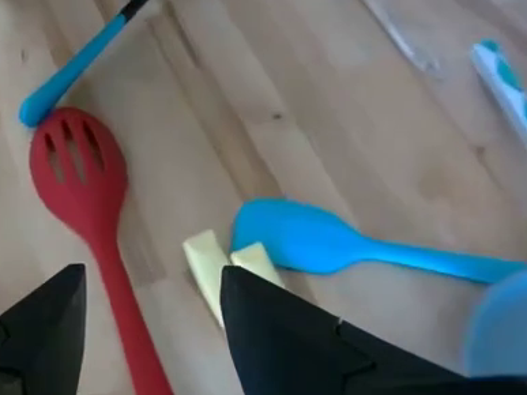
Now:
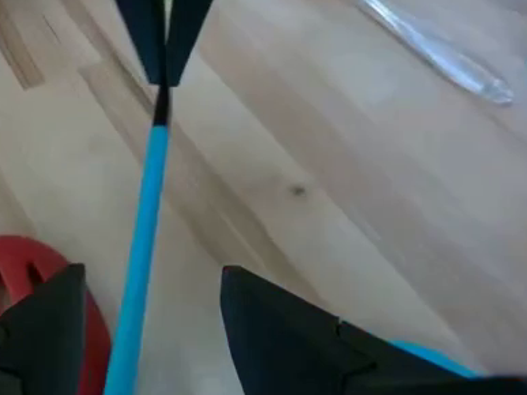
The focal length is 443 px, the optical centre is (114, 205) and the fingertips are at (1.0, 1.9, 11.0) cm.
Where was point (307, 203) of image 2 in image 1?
[280, 125]
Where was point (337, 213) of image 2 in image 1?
[299, 133]
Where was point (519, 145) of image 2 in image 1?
[437, 108]
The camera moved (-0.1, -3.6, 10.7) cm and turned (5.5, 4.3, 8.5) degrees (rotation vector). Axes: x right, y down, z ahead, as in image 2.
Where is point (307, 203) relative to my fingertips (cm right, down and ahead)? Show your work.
In image 1: (280, 125)
Lens distortion: small
With the camera's turn undone = (280, 125) rotated by (-5.5, -4.3, -8.5) degrees = (231, 149)
Parallax in x = 231 - 307 = -76 px
Pixels from centre = 231 - 114 = 117 px
Depth = (focal length * move right - pixels from centre * move ahead) / parallax = (443 * (-0.1) - 117 * 10.7) / (-76) = (-44.3 - 1251.9) / (-76) = -1296.2 / (-76) = 17.1 cm
Right of the camera = (x - centre x) * depth / focal length = (307 - 114) * 17.1 / 443 = 7.4 cm
Down from the camera = (y - centre y) * depth / focal length = (203 - 205) * 17.1 / 443 = -0.1 cm
Offset = (right, down, depth) - fingertips = (7.4, -0.1, 17.1) - (1.0, 1.9, 11.0) = (6.4, -2.0, 6.1) cm
Between the fingers? no
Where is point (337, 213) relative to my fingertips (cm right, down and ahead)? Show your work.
In image 1: (299, 133)
Lens distortion: small
With the camera's turn undone = (299, 133) rotated by (-5.5, -4.3, -8.5) degrees = (250, 154)
Parallax in x = 250 - 337 = -87 px
Pixels from centre = 250 - 114 = 136 px
Depth = (focal length * move right - pixels from centre * move ahead) / parallax = (443 * (-0.1) - 136 * 10.7) / (-87) = (-44.3 - 1455.2) / (-87) = -1499.5 / (-87) = 17.2 cm
Right of the camera = (x - centre x) * depth / focal length = (337 - 114) * 17.2 / 443 = 8.7 cm
Down from the camera = (y - centre y) * depth / focal length = (213 - 205) * 17.2 / 443 = 0.3 cm
Offset = (right, down, depth) - fingertips = (8.7, 0.3, 17.2) - (1.0, 1.9, 11.0) = (7.7, -1.6, 6.2) cm
Between the fingers? no
